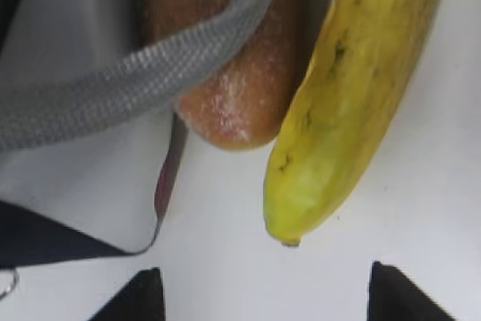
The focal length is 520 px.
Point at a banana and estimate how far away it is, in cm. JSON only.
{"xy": [351, 99], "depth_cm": 18.7}
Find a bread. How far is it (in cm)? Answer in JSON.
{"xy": [229, 77], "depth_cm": 19.6}
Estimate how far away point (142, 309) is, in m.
0.10
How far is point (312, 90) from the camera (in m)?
0.20
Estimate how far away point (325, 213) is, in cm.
21.1
